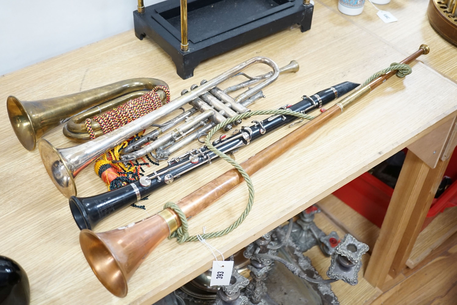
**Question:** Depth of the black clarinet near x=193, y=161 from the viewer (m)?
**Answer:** 1.28

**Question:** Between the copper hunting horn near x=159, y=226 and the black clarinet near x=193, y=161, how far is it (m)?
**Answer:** 0.20

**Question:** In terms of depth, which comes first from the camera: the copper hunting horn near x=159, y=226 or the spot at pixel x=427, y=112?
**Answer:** copper hunting horn near x=159, y=226

